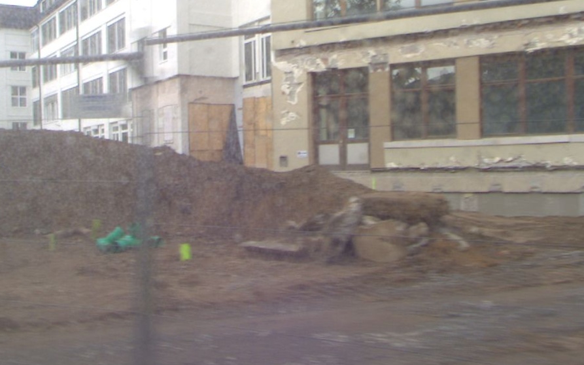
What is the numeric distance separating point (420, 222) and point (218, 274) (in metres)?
3.35

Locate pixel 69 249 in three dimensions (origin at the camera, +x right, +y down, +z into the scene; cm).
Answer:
(-388, 113, 1084)

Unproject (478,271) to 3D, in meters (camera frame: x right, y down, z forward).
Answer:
(2.53, 1.18, 9.22)

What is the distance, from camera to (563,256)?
1046 cm

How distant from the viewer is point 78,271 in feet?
28.5

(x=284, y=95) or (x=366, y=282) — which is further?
(x=284, y=95)

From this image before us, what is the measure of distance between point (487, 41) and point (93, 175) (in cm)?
1340

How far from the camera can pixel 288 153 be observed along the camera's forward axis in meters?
24.3

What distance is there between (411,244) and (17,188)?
8571mm

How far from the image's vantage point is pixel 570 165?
67.2 feet

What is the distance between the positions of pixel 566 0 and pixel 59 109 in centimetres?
6676

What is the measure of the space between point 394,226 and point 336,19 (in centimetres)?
714

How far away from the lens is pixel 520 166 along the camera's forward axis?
2109 cm

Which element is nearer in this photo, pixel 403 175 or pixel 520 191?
pixel 520 191

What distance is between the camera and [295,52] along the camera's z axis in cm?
2414

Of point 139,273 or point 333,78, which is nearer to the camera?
point 139,273

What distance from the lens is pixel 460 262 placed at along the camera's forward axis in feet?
31.3

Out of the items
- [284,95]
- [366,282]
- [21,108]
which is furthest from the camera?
[21,108]

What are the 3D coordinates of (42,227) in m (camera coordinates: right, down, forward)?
(-5.11, 0.89, 12.66)

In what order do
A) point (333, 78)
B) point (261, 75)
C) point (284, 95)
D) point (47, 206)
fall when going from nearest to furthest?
1. point (47, 206)
2. point (284, 95)
3. point (333, 78)
4. point (261, 75)

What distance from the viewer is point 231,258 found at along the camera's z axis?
9579 mm

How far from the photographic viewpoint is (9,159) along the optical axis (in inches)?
552

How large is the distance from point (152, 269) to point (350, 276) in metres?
2.84
